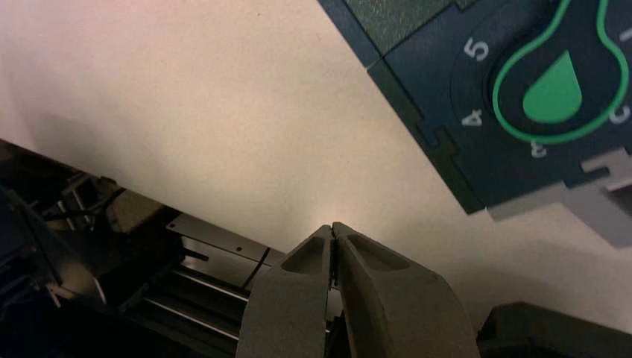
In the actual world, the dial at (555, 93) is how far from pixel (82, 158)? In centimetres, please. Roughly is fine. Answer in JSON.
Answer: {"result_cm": 53}
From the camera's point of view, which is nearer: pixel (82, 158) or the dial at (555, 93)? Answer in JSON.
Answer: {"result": "dial at (555, 93)"}
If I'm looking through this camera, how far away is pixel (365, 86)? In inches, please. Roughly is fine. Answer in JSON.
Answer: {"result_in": 10}
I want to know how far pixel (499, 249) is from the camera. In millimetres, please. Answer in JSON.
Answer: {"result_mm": 280}
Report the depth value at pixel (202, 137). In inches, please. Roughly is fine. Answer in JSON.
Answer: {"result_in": 13}
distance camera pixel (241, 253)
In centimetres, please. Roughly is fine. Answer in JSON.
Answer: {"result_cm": 47}
